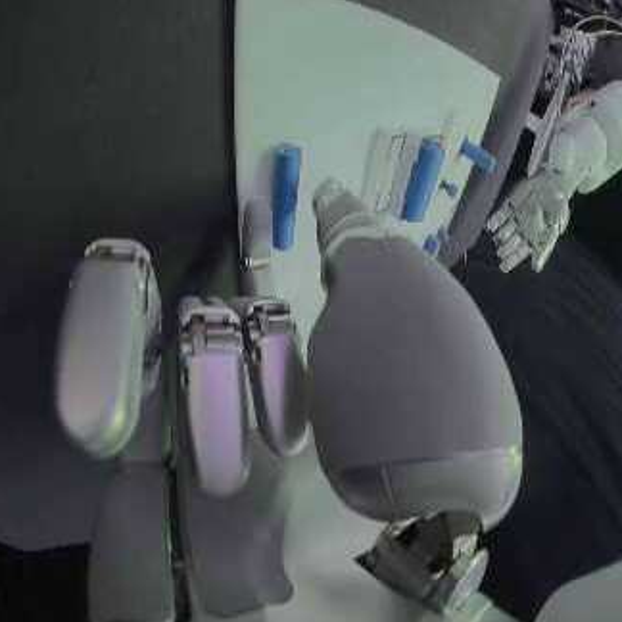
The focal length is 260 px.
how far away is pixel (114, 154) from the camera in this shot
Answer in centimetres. 7.9cm.
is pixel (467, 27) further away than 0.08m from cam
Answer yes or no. Yes.
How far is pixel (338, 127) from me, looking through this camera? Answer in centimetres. 14.3cm.
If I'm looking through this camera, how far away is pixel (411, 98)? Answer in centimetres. 16.8cm.
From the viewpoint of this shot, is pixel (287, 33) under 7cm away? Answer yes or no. No.
